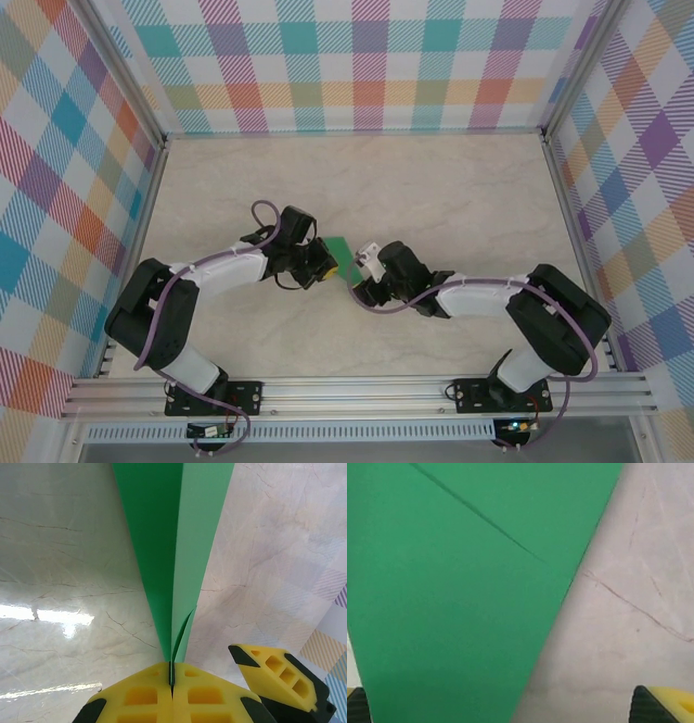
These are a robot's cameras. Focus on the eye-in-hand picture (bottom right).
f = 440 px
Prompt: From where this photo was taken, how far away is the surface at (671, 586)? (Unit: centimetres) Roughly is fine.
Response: 14 cm, roughly.

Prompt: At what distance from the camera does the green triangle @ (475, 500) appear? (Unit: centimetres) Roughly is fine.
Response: It's 12 cm away.

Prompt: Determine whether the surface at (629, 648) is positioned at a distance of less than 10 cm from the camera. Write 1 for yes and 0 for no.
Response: 0

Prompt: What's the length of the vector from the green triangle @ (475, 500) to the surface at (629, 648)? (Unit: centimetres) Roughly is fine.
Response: Approximately 6 cm.

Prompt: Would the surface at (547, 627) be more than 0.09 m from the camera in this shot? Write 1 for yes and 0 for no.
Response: 1

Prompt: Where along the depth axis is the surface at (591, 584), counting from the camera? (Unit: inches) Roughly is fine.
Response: About 6 in from the camera.

